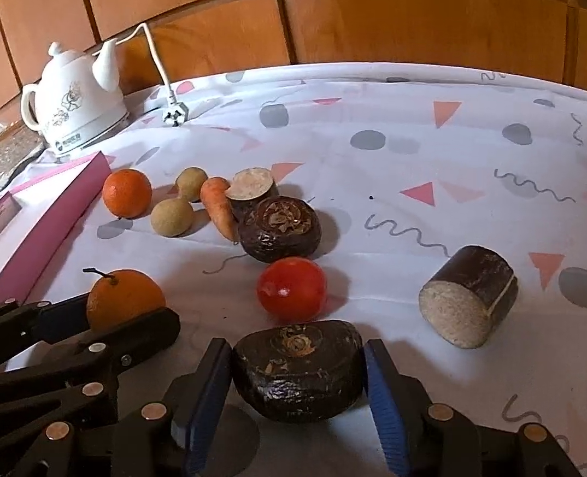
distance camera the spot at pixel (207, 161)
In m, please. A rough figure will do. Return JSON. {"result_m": 0.28}
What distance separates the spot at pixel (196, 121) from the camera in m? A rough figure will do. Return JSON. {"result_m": 0.35}
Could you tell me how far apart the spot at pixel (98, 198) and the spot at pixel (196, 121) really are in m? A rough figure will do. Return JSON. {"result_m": 0.14}
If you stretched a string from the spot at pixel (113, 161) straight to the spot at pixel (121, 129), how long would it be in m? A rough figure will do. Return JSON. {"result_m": 0.17}
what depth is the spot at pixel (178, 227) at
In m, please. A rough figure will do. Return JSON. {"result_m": 0.20}
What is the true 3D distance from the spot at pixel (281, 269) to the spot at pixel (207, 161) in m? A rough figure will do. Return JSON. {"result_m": 0.18}
